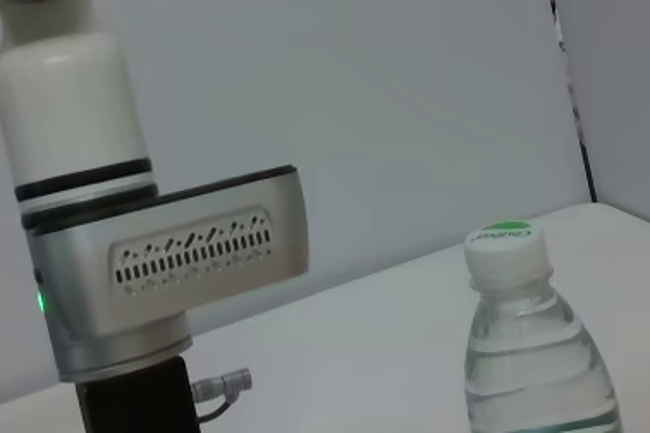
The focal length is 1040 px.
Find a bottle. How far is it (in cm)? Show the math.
Pixel: (540, 406)
Opposite edges: (467, 402), (607, 376)
Size in pixels = sqrt((607 - 467)^2 + (402 - 376)^2) = 142 px
Physical size: about 5.7 cm
Distance from the camera = focal length * physical size / size in pixels = 1040 * 5.7 / 142 = 41.7 cm
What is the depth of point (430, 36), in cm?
86.9
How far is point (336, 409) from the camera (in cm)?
68.4
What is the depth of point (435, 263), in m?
0.887
